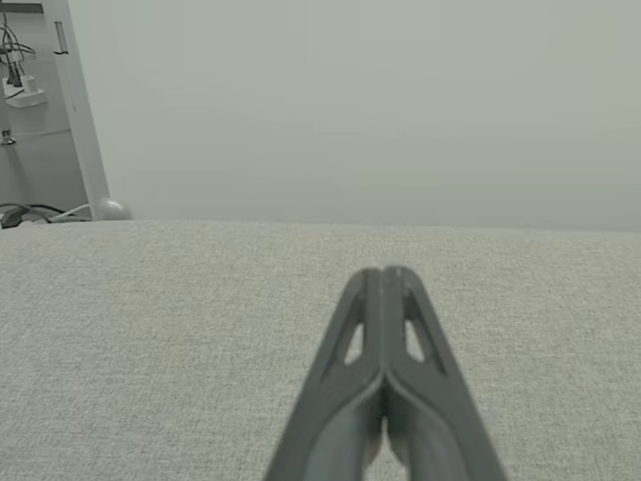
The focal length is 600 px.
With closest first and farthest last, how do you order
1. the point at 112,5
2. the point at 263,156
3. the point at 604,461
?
the point at 604,461 < the point at 112,5 < the point at 263,156

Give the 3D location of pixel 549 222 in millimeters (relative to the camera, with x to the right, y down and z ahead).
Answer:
(276, -23, 695)

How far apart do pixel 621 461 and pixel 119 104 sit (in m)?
0.619

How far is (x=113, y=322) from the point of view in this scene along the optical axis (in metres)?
0.360

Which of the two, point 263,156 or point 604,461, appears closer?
point 604,461

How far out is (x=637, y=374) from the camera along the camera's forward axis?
302 millimetres

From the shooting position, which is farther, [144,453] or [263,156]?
[263,156]

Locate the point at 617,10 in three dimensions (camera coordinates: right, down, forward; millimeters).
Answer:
(291, -227, 559)

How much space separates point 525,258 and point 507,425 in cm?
16.4

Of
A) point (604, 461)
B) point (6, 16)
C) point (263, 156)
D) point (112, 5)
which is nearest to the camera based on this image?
point (604, 461)

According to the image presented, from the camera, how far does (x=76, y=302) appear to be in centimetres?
38.1

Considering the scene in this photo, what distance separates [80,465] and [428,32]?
50.1 cm

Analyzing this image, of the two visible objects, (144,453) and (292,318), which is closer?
(144,453)

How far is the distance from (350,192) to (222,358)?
1.348 ft

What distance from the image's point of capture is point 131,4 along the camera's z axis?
2.047ft

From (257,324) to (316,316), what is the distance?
3.5 cm

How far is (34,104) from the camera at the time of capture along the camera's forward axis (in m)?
1.838

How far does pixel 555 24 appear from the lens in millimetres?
575

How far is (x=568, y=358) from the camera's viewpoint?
31.5cm

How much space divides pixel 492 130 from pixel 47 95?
1.649 m

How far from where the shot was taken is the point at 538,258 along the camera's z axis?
1.352 feet

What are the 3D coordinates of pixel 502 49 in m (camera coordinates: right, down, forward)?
(0.187, -0.197, 0.595)

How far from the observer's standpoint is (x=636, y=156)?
0.637 metres
